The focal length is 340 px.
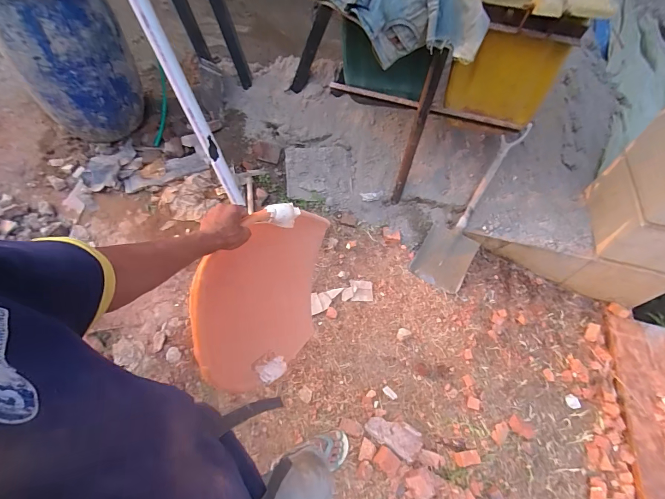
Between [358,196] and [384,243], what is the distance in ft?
0.868

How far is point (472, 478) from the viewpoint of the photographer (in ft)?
3.761

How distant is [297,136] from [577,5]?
116.8 centimetres

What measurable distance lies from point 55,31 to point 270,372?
1382 millimetres

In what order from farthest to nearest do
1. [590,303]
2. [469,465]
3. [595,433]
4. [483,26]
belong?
[590,303] > [595,433] > [469,465] > [483,26]

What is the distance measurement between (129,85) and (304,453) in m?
1.622

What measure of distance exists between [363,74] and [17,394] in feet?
4.089

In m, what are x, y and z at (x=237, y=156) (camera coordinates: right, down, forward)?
(-0.483, -0.474, 1.720)

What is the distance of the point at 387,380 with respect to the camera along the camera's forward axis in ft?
4.261

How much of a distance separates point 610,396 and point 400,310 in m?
0.945

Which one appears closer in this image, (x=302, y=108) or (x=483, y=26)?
(x=483, y=26)

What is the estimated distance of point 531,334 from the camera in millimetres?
1493

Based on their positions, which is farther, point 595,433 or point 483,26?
point 595,433

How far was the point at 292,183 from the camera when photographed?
1.680 metres

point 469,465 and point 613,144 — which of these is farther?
point 613,144

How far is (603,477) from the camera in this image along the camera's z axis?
4.191ft

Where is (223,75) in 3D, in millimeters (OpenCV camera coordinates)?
(-532, -848, 1654)

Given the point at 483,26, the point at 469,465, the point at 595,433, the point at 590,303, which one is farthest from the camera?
the point at 590,303

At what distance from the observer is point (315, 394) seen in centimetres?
124.4

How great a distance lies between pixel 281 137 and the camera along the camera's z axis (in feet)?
5.613

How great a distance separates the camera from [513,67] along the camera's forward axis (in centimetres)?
100.1

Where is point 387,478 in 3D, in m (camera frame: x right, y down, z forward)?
(0.181, 0.756, 1.121)

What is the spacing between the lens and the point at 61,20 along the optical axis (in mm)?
1162
